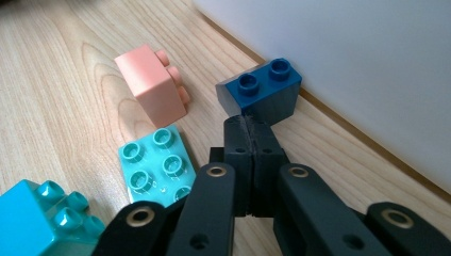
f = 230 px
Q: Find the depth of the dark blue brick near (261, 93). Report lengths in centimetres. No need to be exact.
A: 9 centimetres.
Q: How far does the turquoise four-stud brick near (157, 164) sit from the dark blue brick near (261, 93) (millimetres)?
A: 58 millimetres.
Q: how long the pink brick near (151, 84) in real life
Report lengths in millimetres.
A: 43 millimetres.
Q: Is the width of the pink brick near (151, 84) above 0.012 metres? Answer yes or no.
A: Yes.
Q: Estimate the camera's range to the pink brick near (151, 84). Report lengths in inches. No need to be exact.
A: 4 inches.
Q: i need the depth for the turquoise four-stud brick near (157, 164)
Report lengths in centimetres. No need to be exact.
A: 11 centimetres.
